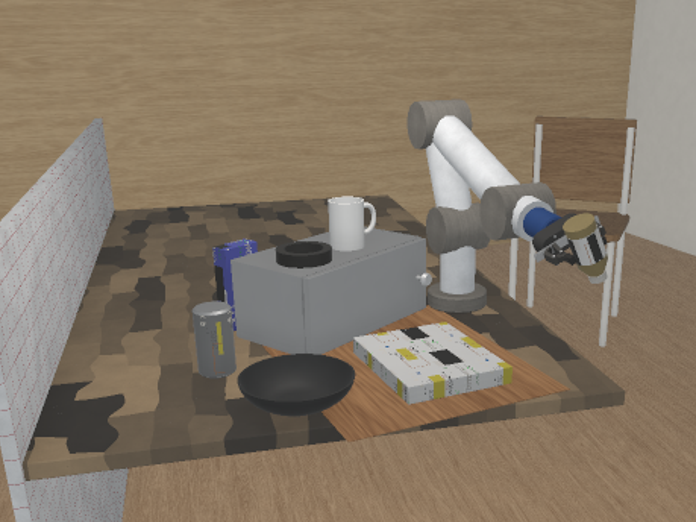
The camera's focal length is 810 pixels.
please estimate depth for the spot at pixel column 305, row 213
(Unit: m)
2.68
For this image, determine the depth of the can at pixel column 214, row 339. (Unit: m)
1.39
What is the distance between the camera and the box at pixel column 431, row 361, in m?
1.37
